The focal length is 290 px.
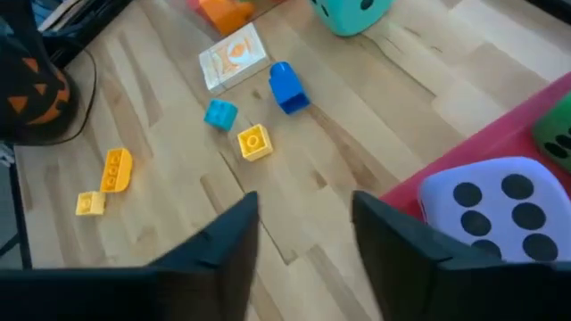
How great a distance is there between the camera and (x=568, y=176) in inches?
9.08

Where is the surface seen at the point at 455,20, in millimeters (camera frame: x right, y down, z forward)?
(186, -149, 312)

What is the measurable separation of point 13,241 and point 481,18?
2.461ft

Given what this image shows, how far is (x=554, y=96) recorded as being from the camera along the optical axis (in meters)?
0.25

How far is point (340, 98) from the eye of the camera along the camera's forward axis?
338 millimetres

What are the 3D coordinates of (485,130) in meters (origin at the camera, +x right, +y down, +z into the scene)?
(0.191, -0.026, 0.273)

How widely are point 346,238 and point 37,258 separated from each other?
486mm

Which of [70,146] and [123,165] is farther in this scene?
[70,146]

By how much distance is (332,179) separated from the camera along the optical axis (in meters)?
0.32

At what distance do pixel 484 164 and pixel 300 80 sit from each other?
0.746 feet

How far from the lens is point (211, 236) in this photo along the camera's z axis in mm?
70

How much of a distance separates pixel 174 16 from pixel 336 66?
1.047ft

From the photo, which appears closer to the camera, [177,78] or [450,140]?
[450,140]

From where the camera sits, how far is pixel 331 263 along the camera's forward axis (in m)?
0.29

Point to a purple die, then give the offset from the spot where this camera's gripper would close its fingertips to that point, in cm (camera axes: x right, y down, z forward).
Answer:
(495, 207), offset (12.7, 1.4, 7.7)

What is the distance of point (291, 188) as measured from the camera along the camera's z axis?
0.33 m

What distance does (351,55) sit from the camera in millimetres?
348

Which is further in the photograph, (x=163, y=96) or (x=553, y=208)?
(x=163, y=96)
